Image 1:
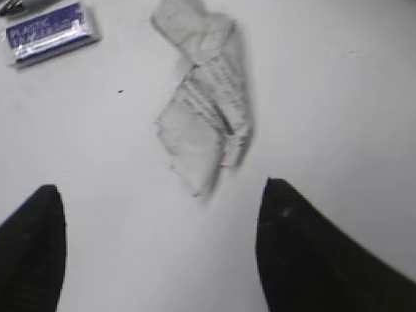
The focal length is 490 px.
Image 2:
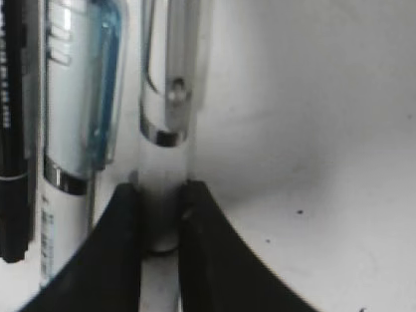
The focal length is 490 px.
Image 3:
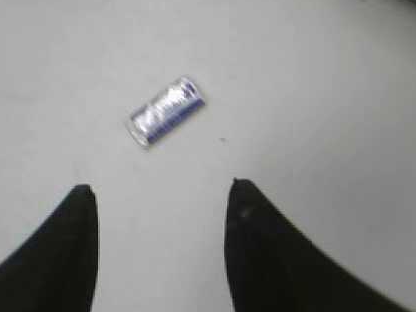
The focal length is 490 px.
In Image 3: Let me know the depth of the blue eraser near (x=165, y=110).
It's roughly 12.0 inches from the lens.
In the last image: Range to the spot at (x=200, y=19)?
12.0 inches or so.
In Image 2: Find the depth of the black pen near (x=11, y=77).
Looks like 3.8 inches.
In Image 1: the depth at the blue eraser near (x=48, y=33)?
Around 9.5 inches.
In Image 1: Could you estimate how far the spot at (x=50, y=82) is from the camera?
Looks like 9.9 inches.
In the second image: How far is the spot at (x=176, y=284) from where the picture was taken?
It's 4.8 inches away.
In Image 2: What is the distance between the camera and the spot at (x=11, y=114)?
4.0 inches.
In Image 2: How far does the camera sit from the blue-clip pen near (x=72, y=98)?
It's roughly 4.0 inches from the lens.
